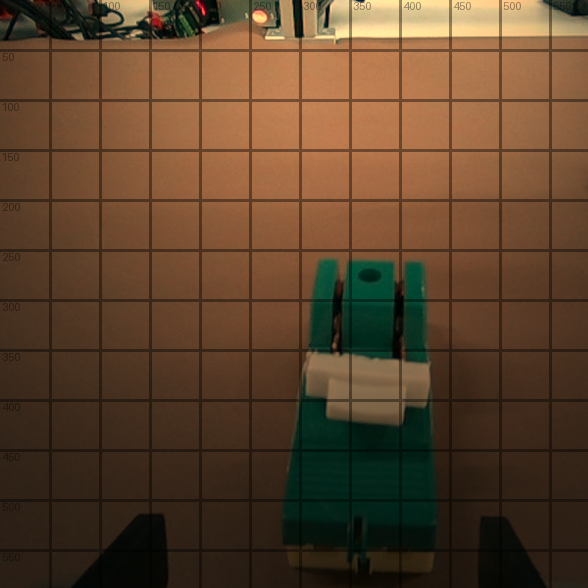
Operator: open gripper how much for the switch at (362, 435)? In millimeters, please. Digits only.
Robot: 43
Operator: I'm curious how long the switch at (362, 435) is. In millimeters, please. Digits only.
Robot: 107
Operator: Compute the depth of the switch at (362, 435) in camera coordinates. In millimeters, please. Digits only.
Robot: 164
